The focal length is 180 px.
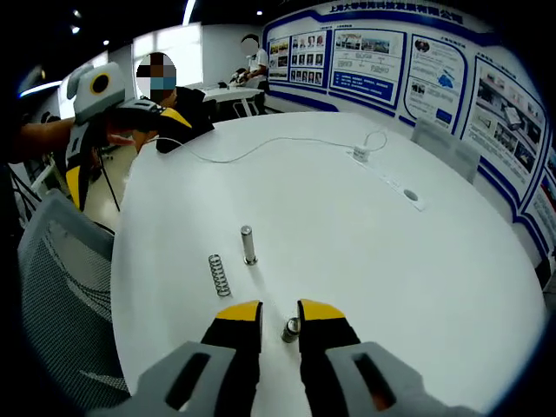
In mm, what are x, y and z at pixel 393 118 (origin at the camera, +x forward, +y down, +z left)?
(1662, -1149, -1333)

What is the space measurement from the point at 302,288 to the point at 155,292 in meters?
0.183

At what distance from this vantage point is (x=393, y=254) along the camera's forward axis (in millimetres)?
232

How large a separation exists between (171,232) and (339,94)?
2.845 m

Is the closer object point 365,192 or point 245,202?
point 245,202

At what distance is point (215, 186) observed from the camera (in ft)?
1.094

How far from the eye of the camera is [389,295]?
0.611 feet

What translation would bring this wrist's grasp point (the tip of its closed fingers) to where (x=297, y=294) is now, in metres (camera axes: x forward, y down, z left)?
(0.067, 0.027, -0.014)

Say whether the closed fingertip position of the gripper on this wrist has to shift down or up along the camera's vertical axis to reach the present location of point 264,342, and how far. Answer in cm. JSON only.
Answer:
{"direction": "down", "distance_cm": 6.6}

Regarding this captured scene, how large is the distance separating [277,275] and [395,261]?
0.172 metres

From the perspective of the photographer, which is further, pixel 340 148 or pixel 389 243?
pixel 340 148

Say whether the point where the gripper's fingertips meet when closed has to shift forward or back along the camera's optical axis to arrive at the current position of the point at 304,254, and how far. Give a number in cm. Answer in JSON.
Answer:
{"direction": "forward", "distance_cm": 10.6}

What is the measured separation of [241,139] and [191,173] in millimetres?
212

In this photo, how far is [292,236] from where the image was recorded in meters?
0.254

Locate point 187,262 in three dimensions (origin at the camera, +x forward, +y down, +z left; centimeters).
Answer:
(21.2, 6.3, 12.3)

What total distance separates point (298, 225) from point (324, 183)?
0.129m

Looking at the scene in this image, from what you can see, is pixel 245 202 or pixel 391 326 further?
pixel 245 202

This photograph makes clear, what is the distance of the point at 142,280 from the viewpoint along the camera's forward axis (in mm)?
183

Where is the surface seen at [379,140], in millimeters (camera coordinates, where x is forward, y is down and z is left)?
(618, -301, -394)

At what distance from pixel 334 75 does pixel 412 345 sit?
9.950 ft

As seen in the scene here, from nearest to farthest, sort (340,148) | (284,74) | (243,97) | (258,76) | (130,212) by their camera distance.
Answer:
(130,212) → (340,148) → (243,97) → (258,76) → (284,74)

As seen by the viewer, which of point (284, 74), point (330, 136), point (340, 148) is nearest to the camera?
point (340, 148)

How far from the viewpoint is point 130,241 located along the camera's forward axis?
225 millimetres

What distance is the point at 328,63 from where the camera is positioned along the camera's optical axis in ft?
6.619

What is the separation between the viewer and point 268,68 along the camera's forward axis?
10.852 ft

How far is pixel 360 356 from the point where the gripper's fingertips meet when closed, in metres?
0.084

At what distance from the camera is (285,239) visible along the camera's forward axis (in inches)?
9.82
